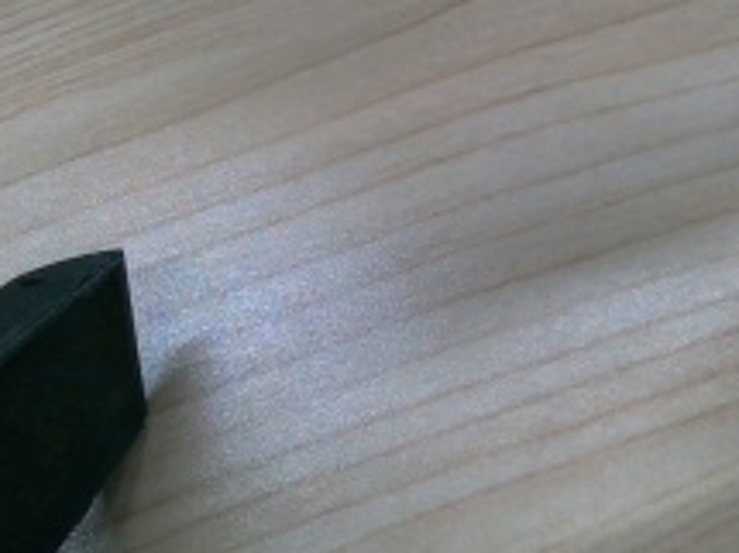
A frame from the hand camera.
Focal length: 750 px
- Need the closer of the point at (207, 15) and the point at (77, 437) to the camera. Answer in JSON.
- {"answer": "point at (77, 437)"}
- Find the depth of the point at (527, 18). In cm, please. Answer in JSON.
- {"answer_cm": 15.6}
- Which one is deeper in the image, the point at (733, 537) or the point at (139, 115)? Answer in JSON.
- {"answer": "point at (139, 115)"}
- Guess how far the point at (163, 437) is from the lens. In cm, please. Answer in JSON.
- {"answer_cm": 12.7}
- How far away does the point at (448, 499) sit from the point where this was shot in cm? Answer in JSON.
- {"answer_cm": 11.9}
